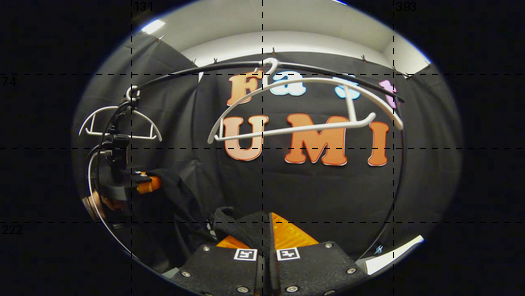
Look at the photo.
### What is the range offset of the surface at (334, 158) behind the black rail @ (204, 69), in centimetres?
43.9

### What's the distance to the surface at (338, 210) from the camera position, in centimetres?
63.8

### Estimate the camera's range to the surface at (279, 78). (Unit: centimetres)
81.2

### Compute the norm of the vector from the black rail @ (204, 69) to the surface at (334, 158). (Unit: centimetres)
76.6

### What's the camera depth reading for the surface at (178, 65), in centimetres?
78.0

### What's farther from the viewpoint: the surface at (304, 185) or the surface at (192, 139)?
surface at (192, 139)

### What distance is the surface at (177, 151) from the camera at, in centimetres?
79.5

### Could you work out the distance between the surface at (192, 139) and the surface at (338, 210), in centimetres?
113.6

